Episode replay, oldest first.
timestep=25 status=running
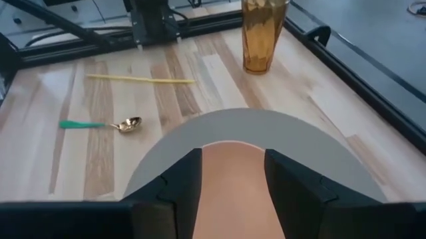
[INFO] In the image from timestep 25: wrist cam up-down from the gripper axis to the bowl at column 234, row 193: 158 millimetres down
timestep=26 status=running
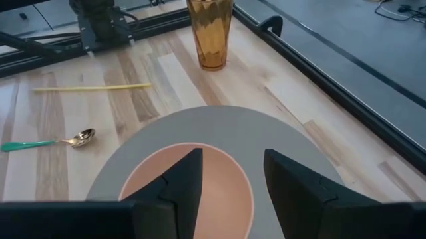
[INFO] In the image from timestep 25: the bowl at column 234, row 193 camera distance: 319 millimetres
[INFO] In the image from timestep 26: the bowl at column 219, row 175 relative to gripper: 3 millimetres left, 122 millimetres down and 159 millimetres forward
